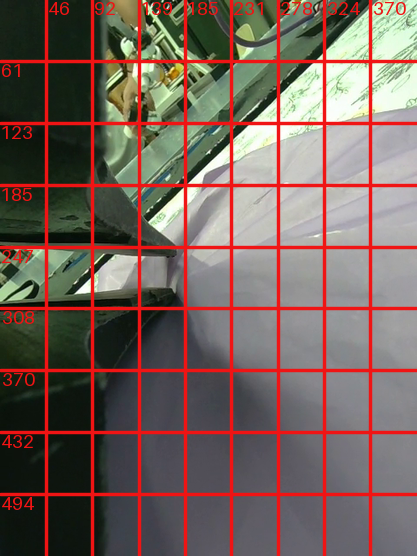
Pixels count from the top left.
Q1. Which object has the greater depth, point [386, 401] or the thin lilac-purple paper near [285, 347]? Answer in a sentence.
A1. The thin lilac-purple paper near [285, 347] lies farther out.

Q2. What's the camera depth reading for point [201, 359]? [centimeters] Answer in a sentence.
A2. The camera is 10.0 cm from point [201, 359].

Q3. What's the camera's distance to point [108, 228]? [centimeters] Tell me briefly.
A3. 7.9 cm.

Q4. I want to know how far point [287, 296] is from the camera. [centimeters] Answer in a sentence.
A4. I'd estimate 9.5 cm.

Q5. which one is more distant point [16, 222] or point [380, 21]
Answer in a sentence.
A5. Point [380, 21] is further away.

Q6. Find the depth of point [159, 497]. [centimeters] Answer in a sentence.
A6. The camera is 7.8 cm from point [159, 497].

